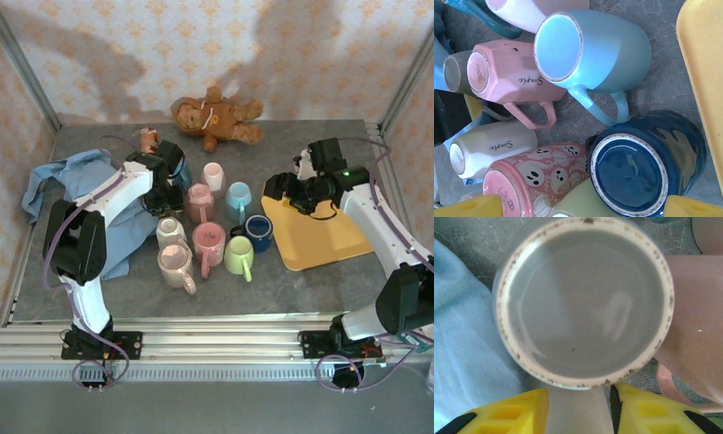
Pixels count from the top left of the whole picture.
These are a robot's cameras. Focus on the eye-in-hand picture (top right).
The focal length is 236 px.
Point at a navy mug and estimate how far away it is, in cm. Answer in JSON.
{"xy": [631, 177], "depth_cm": 19.1}
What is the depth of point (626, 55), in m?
0.212
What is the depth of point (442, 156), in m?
0.638
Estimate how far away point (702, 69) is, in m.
0.220
